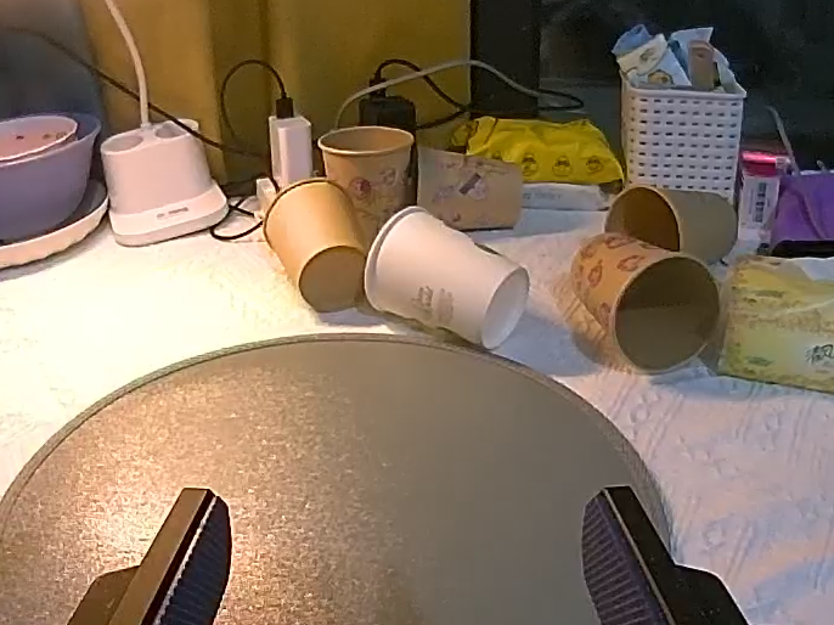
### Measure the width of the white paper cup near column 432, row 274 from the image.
about 5.8 centimetres

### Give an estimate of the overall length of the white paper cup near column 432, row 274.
about 9.9 centimetres

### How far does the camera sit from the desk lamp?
about 63.0 centimetres

